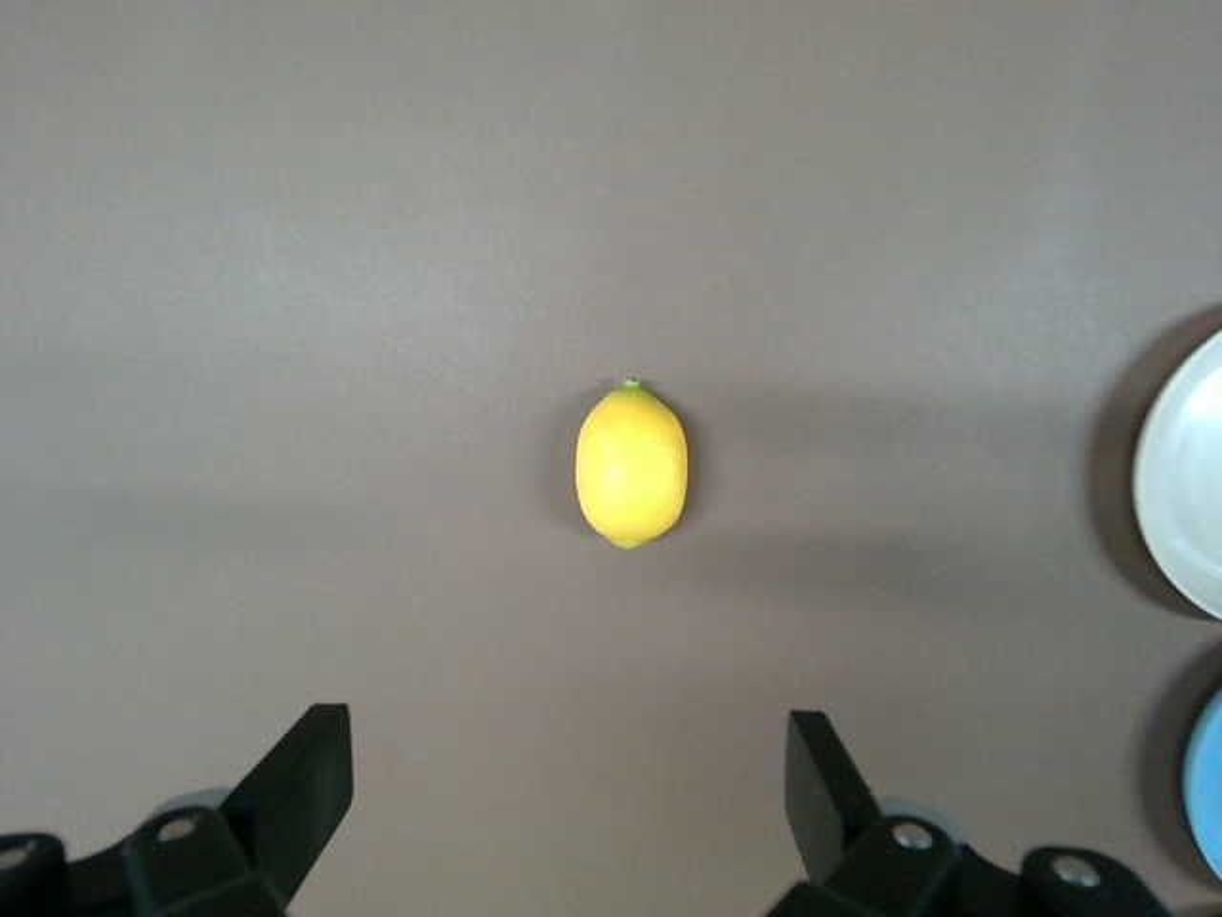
The real-world width of the lemon near [631, 465] is close to 61 millimeters.
The estimate for the length of the lemon near [631, 465] is 95 millimeters.
In camera coordinates, the lemon near [631, 465] has a depth of 390 millimeters.
Between the lemon near [631, 465] and the beige plate near [1179, 480], the distance is 326 millimeters.
